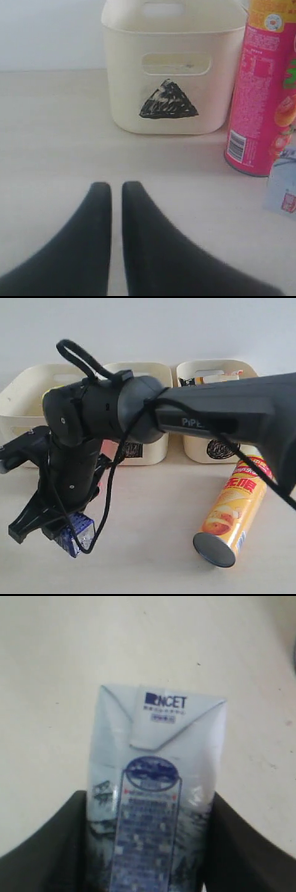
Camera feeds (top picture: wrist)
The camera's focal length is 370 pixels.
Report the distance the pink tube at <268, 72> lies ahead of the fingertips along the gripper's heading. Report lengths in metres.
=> approx. 0.249 m
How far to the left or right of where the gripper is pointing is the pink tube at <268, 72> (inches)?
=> right: 5.7 in
